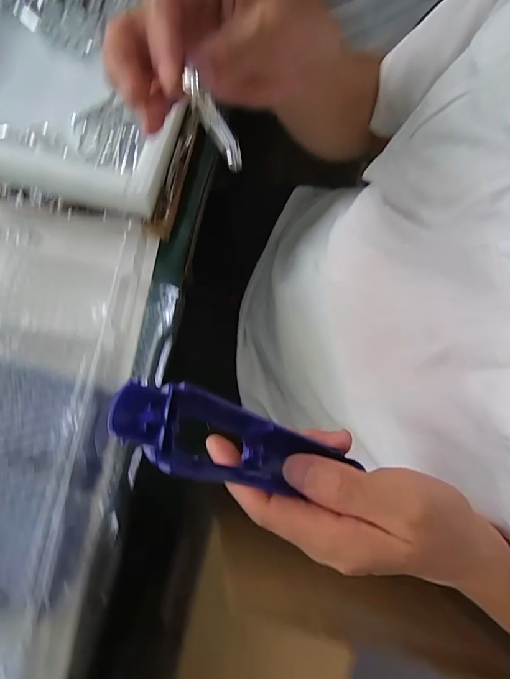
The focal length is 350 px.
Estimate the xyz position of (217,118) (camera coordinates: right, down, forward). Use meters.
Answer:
(-0.021, -0.113, 0.168)

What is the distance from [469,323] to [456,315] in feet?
0.034

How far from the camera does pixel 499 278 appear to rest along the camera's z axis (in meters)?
0.253

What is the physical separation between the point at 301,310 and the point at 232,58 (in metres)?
0.276

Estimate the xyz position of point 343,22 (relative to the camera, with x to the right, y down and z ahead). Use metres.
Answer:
(0.212, -0.820, 0.894)

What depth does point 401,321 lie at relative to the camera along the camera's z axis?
31.9 cm

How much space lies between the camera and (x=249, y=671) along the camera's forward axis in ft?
1.833

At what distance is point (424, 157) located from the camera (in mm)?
269

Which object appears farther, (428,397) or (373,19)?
(373,19)

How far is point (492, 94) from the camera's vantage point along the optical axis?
231 mm

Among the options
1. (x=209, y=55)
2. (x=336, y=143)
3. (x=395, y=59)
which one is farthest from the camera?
(x=336, y=143)

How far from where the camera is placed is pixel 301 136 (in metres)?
0.393

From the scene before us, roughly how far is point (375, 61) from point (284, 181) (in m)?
0.203

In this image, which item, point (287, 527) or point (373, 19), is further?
point (373, 19)

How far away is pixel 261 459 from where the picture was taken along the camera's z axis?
0.703 feet

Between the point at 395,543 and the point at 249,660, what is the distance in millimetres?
541

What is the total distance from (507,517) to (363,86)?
1.299 ft

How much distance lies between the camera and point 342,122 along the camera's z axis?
0.396 meters

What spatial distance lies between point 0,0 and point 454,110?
46.1 cm

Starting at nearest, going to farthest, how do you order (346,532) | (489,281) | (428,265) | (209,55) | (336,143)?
(209,55)
(346,532)
(489,281)
(428,265)
(336,143)

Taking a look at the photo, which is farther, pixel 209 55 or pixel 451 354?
pixel 451 354

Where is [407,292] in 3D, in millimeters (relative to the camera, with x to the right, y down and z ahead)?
(116, -42, 309)

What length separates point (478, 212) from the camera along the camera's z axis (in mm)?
256
